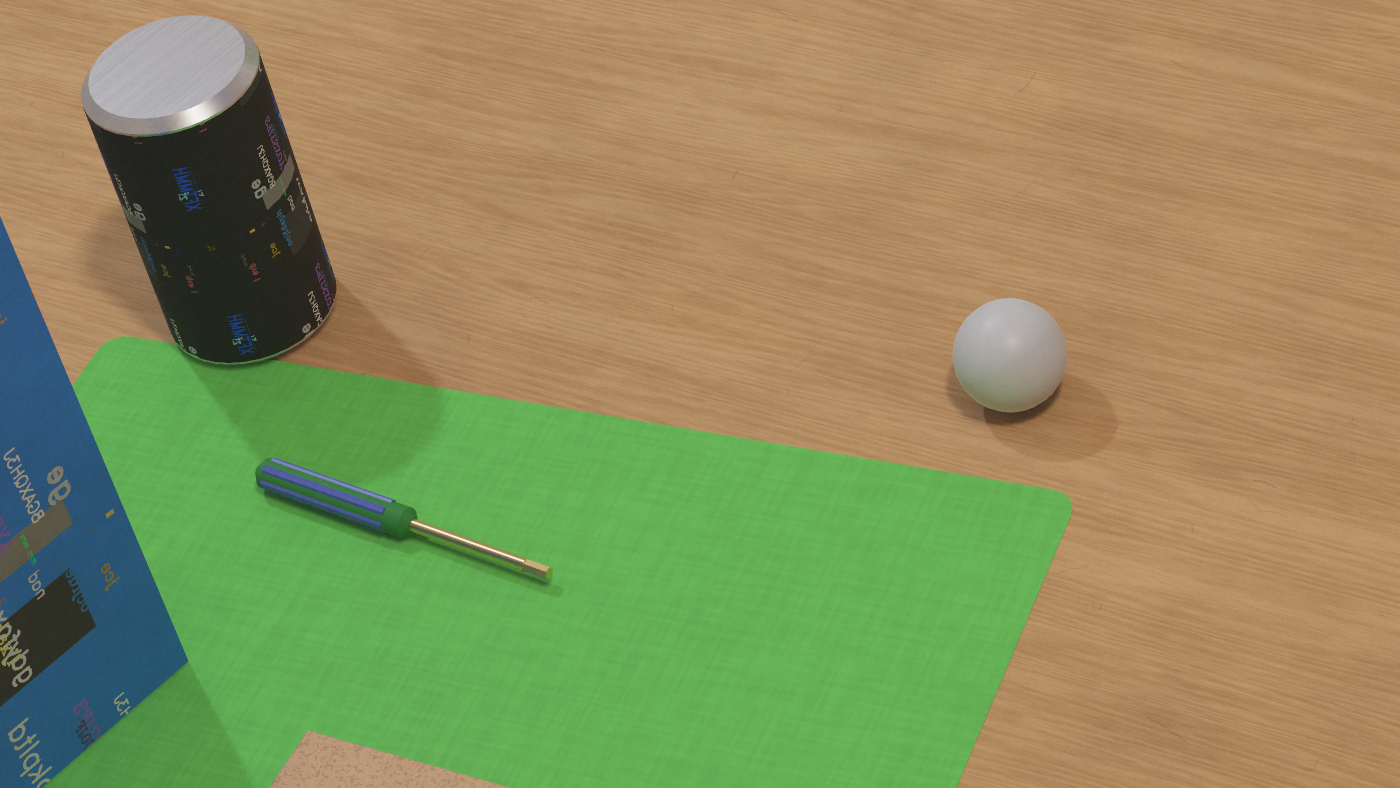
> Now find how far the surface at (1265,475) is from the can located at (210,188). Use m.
0.4m
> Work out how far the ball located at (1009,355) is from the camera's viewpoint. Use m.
1.1m
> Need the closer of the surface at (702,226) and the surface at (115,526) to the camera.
The surface at (115,526)
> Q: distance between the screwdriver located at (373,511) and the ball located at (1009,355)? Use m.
0.2m
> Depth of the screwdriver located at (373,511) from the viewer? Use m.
1.2m
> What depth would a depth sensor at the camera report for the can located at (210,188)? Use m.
1.2m
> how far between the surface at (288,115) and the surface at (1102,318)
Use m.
0.4m
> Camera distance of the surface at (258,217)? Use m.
1.2m
